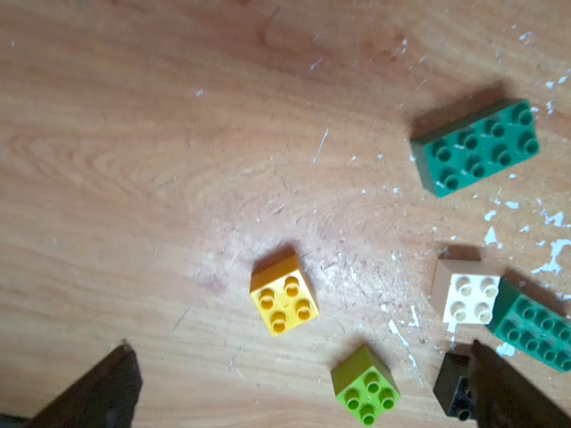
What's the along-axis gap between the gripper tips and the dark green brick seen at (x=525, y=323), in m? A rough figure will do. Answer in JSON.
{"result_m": 0.09}

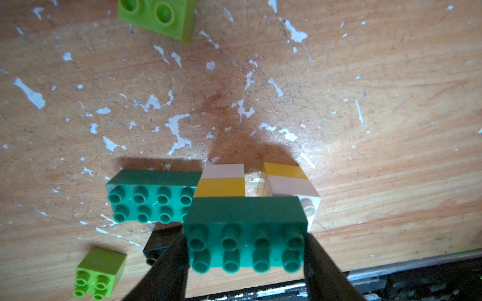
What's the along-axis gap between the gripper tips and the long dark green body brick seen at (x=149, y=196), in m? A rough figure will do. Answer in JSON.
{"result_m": 0.03}

